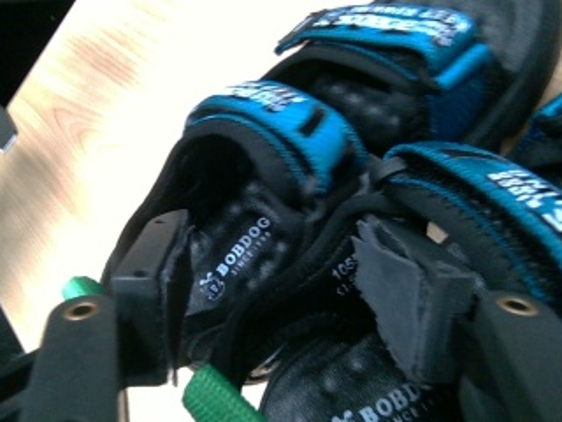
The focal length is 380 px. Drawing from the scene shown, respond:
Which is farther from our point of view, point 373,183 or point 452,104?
point 452,104

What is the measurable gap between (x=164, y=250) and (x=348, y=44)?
91 millimetres

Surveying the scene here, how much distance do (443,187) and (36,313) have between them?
24.9 centimetres

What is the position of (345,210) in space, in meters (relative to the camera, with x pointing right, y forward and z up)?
(0.015, 0.090, 0.000)

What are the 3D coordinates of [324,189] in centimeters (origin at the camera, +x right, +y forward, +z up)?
(1.0, 9.6, 0.5)

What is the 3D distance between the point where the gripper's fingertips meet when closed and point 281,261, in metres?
0.03

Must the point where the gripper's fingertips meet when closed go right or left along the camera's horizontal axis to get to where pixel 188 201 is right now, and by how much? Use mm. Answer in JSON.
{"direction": "left", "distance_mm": 33}

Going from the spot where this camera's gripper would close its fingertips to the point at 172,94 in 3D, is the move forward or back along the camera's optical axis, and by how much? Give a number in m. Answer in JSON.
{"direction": "forward", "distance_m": 0.122}

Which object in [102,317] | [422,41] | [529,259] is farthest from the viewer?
[422,41]

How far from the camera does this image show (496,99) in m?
0.13

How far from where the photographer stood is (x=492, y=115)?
0.13 meters

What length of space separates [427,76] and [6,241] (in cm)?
29.4

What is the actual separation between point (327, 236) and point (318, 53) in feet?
0.23

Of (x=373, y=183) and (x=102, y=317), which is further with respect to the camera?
(x=373, y=183)

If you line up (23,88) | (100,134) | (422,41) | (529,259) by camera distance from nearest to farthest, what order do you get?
(529,259) < (422,41) < (100,134) < (23,88)

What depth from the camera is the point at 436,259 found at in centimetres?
7.1

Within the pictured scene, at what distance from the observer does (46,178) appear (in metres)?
0.26

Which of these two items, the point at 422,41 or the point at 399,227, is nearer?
the point at 399,227

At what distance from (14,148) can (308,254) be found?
30.1 cm

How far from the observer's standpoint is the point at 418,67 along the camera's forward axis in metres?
0.11

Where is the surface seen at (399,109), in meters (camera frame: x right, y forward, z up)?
(0.036, 0.121, 0.031)

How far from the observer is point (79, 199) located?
0.24 meters

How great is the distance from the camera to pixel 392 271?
3.09 inches

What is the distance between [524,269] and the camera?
7.9 centimetres

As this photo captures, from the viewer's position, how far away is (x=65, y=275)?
227mm

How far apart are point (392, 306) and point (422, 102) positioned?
67 mm

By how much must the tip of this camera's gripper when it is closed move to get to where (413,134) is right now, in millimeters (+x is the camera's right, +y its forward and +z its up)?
(44, 13, 31)
